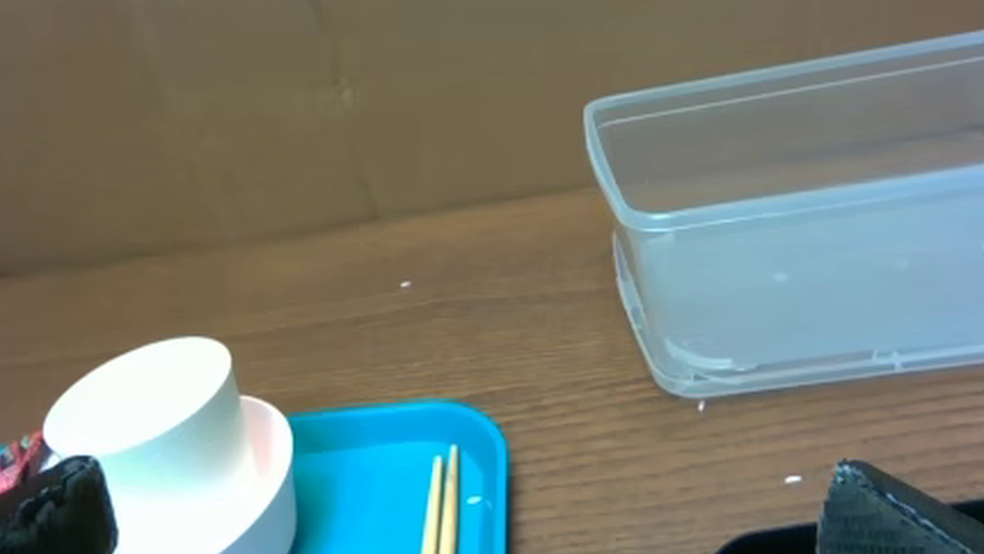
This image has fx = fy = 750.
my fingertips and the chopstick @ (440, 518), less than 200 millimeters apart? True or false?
false

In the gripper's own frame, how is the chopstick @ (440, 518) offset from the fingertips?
left: 11 millimeters, down: 184 millimeters and forward: 174 millimeters

